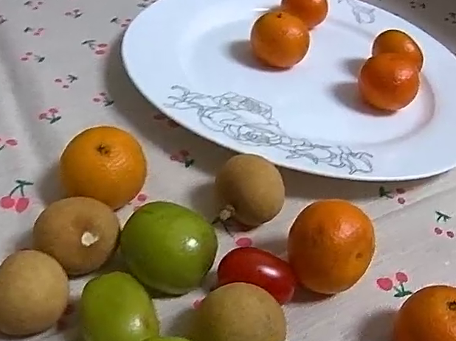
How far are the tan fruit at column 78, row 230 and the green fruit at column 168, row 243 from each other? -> 30 mm
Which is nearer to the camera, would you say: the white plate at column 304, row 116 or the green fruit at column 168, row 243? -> The green fruit
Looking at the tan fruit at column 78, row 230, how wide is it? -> 28 mm
